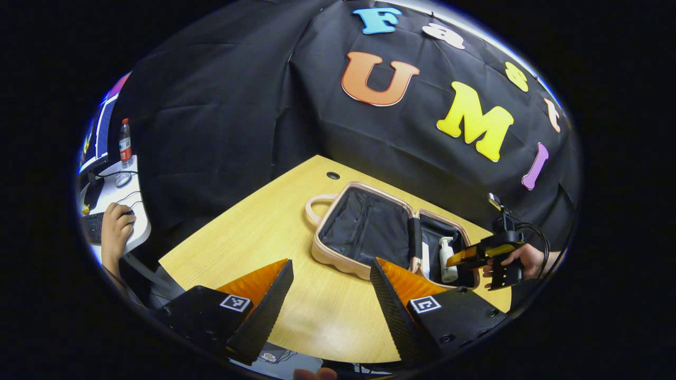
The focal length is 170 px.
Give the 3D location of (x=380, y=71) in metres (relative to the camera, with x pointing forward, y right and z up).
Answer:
(0.495, 0.177, 0.559)

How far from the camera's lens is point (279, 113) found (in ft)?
2.15

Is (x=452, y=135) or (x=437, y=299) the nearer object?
(x=437, y=299)

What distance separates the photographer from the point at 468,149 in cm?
51.2

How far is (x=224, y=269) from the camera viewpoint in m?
0.21

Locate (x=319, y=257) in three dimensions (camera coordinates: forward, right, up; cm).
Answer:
(28.8, -3.2, -13.7)

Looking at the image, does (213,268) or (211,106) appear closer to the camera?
(213,268)

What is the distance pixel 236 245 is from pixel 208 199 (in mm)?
581

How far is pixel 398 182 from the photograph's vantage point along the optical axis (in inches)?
27.52

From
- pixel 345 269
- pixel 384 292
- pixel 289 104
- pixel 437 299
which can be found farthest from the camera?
pixel 289 104

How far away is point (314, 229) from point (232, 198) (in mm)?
601

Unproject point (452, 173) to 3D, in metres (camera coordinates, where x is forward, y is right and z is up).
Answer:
(0.585, 0.487, 0.091)

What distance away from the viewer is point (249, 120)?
1.914 ft

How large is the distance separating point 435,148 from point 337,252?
58.5 centimetres

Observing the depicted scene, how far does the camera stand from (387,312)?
3.20 inches

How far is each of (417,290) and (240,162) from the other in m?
0.80

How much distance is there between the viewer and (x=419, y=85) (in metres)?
0.47

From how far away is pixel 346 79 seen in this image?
551 millimetres

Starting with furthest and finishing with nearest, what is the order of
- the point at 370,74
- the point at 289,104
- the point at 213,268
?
1. the point at 289,104
2. the point at 370,74
3. the point at 213,268

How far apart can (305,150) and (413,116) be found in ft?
1.69

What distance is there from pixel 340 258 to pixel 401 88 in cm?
68.9

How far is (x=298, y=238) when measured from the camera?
33.1 centimetres

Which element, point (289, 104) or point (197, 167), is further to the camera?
point (289, 104)
